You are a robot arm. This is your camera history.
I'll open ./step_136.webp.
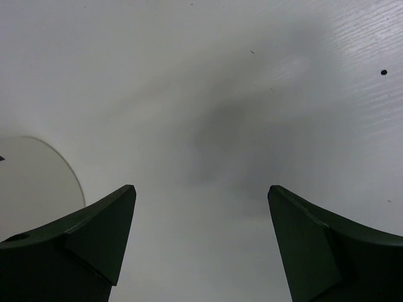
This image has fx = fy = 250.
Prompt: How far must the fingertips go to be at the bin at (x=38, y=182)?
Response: 23.6 cm

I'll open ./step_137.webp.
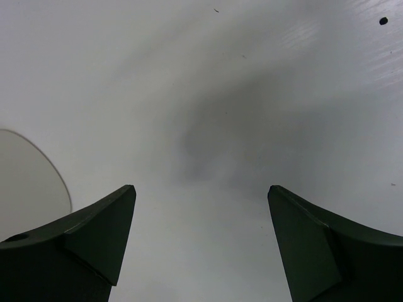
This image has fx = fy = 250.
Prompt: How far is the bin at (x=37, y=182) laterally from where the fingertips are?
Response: 19.5 cm left

